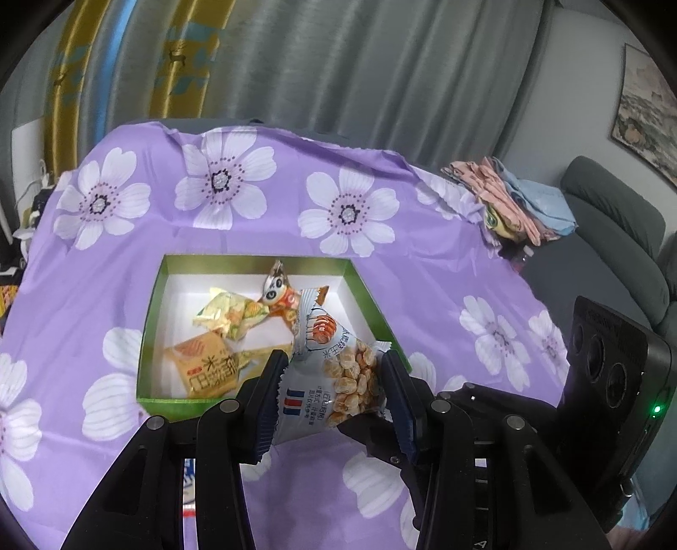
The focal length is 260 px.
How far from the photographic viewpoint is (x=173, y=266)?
296 mm

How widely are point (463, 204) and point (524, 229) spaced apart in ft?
0.783

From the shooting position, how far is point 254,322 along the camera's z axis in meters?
0.319

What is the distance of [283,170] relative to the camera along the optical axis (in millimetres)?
511

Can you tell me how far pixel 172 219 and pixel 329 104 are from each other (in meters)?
0.721

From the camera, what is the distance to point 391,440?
10.0 centimetres

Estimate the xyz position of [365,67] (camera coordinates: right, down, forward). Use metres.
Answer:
(0.114, -0.853, 0.730)

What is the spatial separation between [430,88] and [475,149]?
0.432m

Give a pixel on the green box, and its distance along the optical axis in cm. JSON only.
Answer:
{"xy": [149, 321], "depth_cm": 21.5}

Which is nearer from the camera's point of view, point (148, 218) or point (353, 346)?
point (353, 346)

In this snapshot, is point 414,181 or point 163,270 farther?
point 414,181

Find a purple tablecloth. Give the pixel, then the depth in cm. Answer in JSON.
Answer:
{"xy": [262, 220], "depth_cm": 54.1}

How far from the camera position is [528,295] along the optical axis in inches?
25.46

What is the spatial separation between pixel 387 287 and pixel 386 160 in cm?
30.9

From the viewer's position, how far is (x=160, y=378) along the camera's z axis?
228mm

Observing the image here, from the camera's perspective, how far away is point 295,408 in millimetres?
97

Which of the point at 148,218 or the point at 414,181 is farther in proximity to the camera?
the point at 414,181

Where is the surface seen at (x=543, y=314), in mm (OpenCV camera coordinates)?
(620, 76, 596)

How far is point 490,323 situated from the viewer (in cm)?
51.4

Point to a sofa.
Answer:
[613,236]
